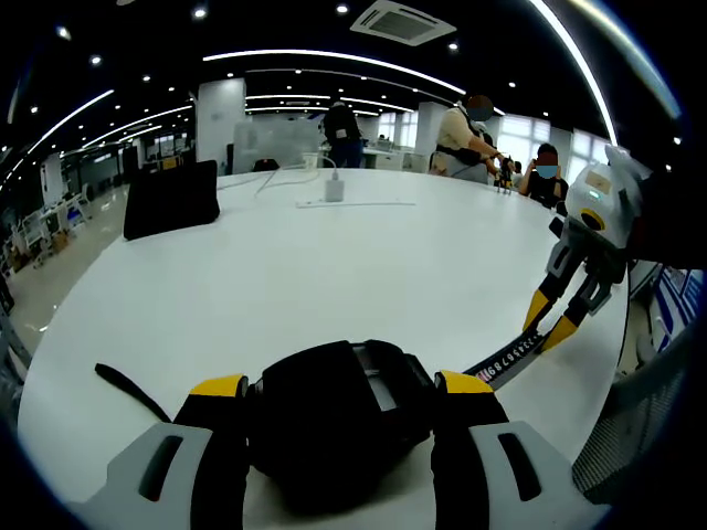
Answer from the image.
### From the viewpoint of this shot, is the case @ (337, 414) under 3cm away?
no

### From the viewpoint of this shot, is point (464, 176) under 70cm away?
no

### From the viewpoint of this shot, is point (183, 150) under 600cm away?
yes

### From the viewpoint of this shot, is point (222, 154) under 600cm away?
yes

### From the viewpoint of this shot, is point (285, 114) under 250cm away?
no

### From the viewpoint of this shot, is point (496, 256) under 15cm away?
no

